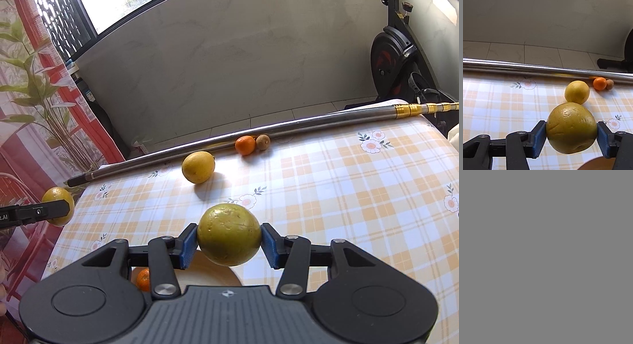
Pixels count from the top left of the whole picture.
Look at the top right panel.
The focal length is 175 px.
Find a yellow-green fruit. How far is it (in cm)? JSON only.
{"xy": [571, 127], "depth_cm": 12.8}
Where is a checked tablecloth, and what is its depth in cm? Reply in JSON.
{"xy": [469, 112], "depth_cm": 30.7}
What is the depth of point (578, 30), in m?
1.473
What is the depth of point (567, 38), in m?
1.513
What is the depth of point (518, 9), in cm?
123.6
